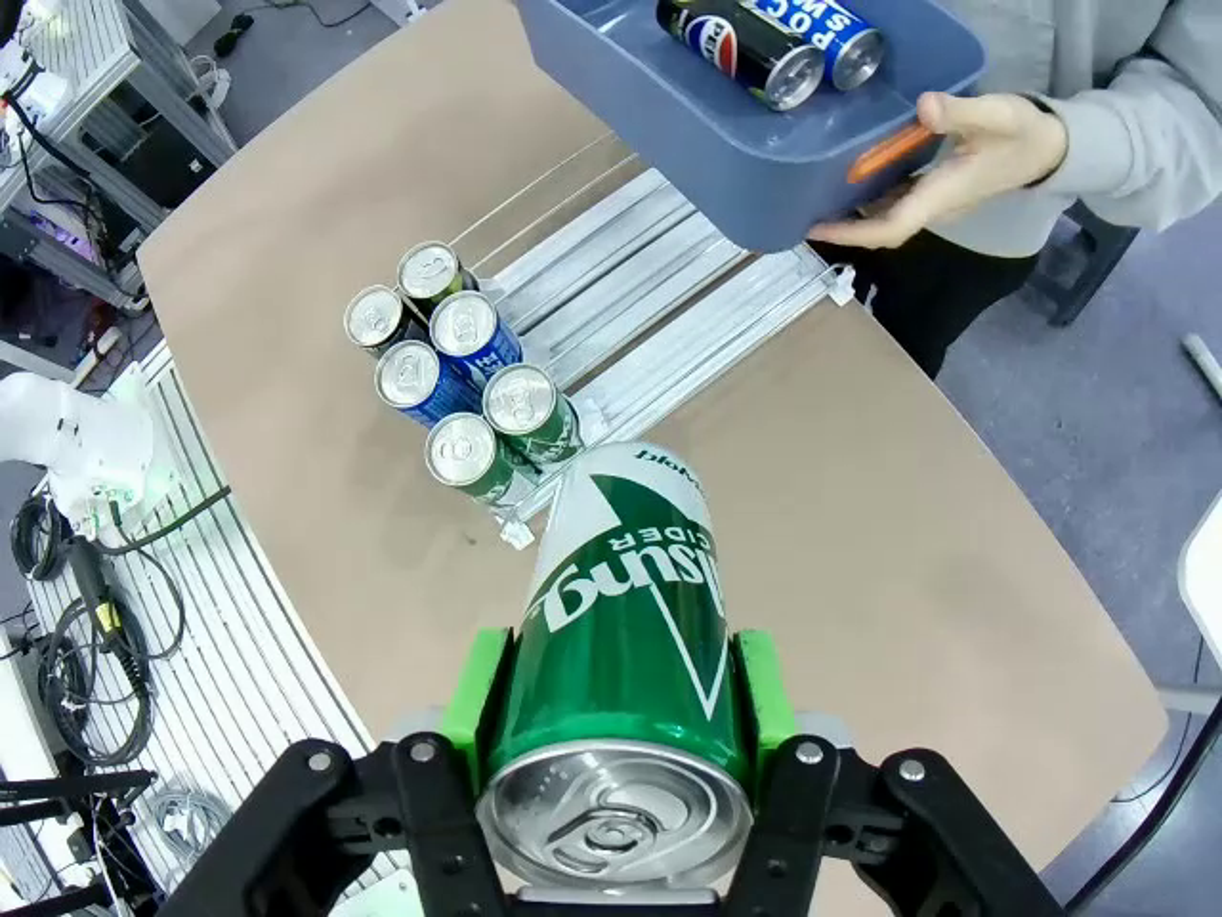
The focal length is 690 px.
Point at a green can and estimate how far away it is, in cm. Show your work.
Location: (527, 409)
Endpoints: (508, 441), (558, 391)
Span in the image = √((558 − 508)² + (441 − 391)²) = 71 px
Real span ≈ 5.0 cm
Depth = focal length × real span ÷ span in the image = 690 × 5.0 ÷ 71 = 48.6 cm
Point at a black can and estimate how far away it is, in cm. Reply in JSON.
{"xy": [749, 46], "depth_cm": 36.1}
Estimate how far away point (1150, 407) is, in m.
1.385
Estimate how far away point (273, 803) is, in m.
0.086
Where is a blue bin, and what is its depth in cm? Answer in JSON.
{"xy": [770, 172], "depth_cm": 31.7}
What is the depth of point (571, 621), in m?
0.120
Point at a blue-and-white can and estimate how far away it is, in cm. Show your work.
Location: (468, 333)
Endpoints: (446, 358), (499, 317)
Span in the image = √((499 − 446)² + (358 − 317)²) = 67 px
Real span ≈ 4.8 cm
Depth = focal length × real span ÷ span in the image = 690 × 4.8 ÷ 67 = 49.4 cm
